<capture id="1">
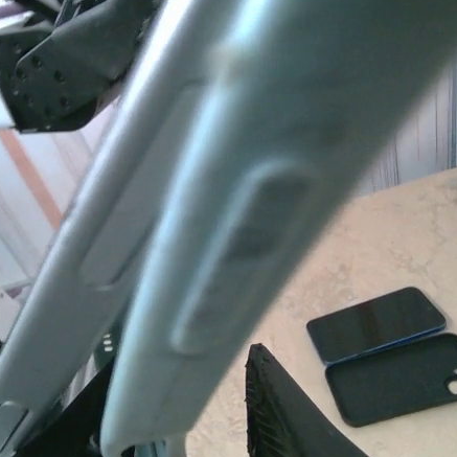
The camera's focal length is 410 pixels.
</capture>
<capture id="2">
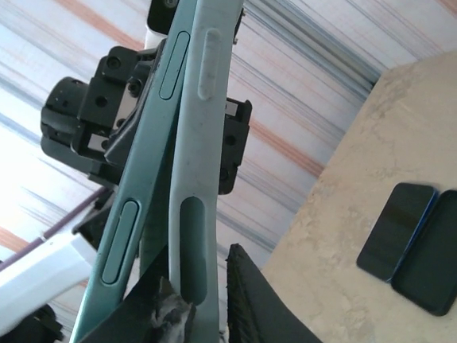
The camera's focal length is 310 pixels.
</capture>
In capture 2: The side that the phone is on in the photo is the right.
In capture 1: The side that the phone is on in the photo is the right.
